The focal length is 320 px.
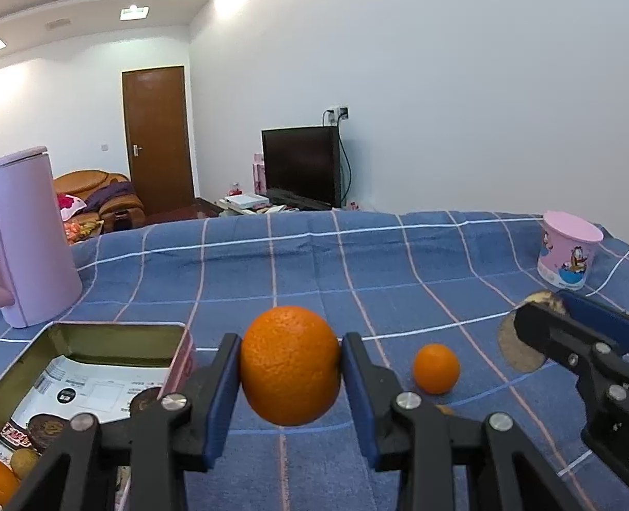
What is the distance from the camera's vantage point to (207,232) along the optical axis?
0.406 m

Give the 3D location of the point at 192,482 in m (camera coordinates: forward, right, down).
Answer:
(0.140, -0.069, 0.134)

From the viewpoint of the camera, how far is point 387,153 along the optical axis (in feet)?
4.837

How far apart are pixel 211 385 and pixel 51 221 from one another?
0.377 meters

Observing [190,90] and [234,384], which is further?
[190,90]

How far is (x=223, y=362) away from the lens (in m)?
0.095

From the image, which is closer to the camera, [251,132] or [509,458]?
[509,458]

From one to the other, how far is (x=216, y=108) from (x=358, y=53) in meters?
2.200

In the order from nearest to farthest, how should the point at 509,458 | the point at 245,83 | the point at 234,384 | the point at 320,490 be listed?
the point at 509,458 → the point at 234,384 → the point at 320,490 → the point at 245,83

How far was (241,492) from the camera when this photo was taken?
0.137 meters

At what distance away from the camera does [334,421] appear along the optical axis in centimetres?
18.9

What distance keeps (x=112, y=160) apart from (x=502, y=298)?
4.307 meters

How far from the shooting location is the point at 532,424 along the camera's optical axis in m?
0.161

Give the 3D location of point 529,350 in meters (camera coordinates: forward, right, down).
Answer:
(0.115, 0.099, 0.042)

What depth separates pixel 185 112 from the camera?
12.386ft

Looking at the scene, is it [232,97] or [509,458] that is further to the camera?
[232,97]

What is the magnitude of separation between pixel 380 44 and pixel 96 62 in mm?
3746

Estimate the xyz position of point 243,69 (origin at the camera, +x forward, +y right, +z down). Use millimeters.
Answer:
(2405, -601, -1655)

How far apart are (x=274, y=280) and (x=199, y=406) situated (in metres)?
0.300

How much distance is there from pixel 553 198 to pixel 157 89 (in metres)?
4.395

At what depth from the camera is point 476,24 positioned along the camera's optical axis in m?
0.865

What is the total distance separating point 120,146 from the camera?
3350 mm

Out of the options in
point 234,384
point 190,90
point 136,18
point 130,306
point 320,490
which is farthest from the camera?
point 190,90
